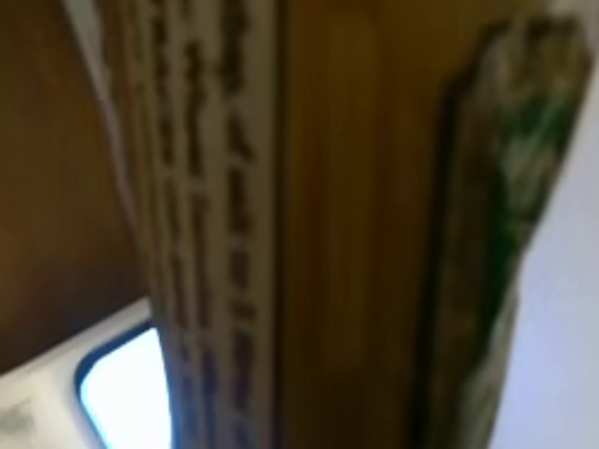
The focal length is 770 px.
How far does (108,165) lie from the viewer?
0.445 m

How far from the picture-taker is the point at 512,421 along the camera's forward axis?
13.27 inches

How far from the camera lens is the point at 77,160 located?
1.405 ft

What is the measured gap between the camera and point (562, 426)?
1.087ft

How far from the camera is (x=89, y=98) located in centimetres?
44.8

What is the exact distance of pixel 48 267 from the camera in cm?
39.8

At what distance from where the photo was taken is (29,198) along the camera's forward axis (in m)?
0.401

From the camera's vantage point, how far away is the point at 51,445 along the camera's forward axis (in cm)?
30.3

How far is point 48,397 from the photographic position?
306 millimetres
